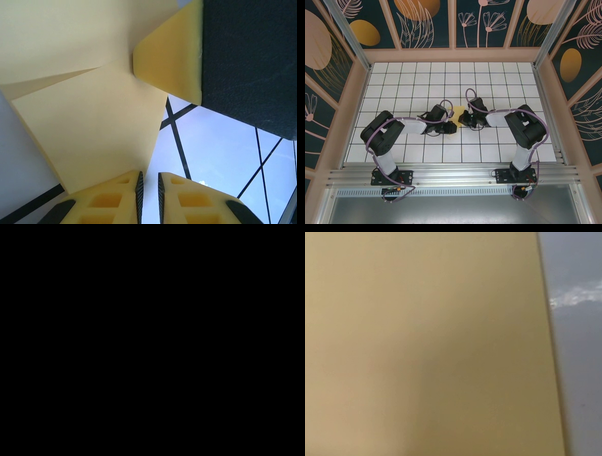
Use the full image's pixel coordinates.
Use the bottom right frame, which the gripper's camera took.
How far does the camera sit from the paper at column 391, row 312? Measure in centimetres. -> It's 8.1 cm away.
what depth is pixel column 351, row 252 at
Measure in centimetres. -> 8.4 cm, roughly.
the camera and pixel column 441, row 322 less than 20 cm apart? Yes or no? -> Yes
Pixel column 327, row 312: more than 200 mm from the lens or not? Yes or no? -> No
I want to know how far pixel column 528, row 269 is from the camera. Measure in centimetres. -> Somewhere near 6.4 cm.
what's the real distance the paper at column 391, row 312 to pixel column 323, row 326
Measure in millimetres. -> About 23 mm apart.
